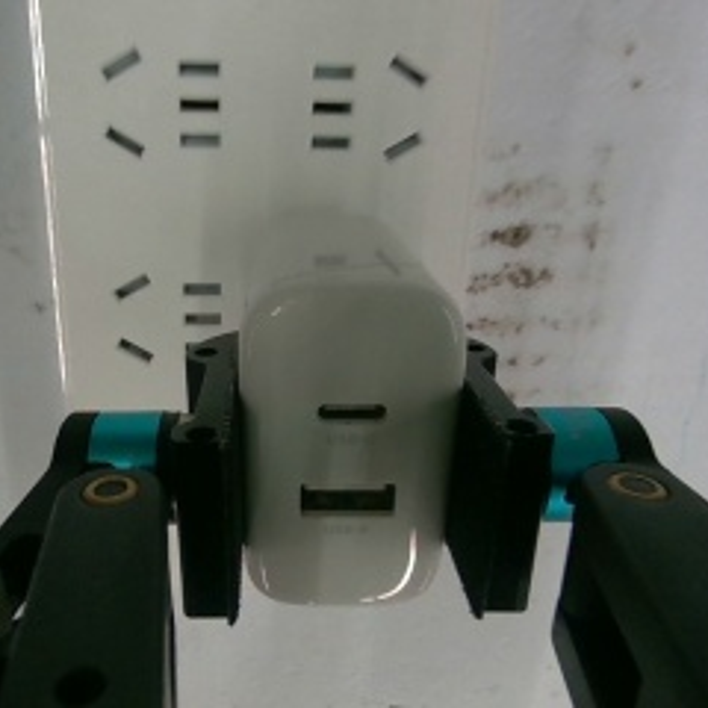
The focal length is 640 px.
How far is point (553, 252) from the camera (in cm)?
16.5
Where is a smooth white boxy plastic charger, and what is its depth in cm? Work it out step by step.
Location: (352, 325)
Endpoints: (246, 408), (455, 408)
Apparent size = 455 - 246 = 209 px
Actual size ≈ 2.9 cm
Depth = focal length × actual size / apparent size = 640 × 2.9 / 209 = 8.9 cm
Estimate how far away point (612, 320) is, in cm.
17.3
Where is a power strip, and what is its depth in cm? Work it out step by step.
Location: (240, 110)
Endpoints: (51, 205), (473, 205)
Apparent size = 473 - 51 = 422 px
Actual size ≈ 8.5 cm
Depth = focal length × actual size / apparent size = 640 × 8.5 / 422 = 12.9 cm
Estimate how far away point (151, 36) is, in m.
0.117
